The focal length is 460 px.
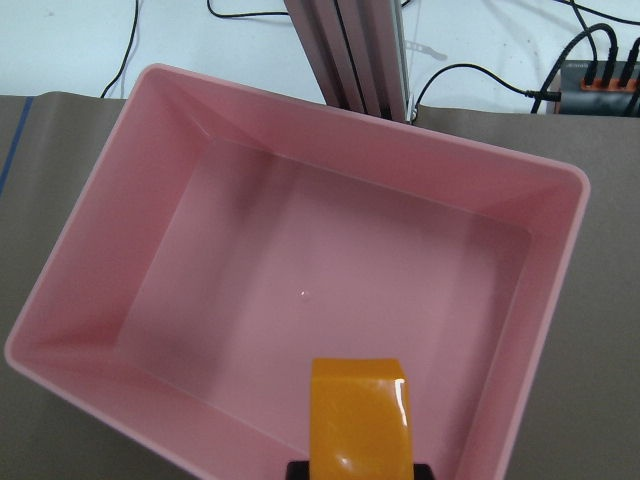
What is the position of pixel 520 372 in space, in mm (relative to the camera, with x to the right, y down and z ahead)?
(109, 73, 252)

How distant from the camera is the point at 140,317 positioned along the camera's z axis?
1.355 ft

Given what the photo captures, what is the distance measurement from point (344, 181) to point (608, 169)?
20.6 cm

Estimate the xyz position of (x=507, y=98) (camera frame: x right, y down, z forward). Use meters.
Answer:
(0.200, -0.151, 0.497)

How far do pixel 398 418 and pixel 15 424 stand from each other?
0.422 meters

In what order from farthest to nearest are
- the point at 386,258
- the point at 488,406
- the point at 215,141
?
the point at 215,141 > the point at 386,258 > the point at 488,406

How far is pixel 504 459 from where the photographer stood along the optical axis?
231 millimetres

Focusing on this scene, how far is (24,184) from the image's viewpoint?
48.8 cm

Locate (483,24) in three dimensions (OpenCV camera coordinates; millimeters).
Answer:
(186, -245, 529)

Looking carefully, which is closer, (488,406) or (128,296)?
(488,406)

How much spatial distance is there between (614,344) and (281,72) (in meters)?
0.458

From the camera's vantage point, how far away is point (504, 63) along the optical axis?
0.510 m

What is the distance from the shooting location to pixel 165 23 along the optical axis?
2.126ft

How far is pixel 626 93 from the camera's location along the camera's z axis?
43.8 cm

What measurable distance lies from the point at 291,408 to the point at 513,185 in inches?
9.10

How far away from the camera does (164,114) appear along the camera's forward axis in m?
0.385

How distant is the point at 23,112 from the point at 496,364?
0.547 m

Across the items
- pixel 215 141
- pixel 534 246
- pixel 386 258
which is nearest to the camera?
pixel 534 246

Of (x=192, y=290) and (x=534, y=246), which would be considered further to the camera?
(x=192, y=290)

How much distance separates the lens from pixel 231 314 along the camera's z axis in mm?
392

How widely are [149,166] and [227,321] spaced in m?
0.146

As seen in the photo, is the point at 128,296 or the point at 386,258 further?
the point at 128,296

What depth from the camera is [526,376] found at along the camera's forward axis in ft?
0.784
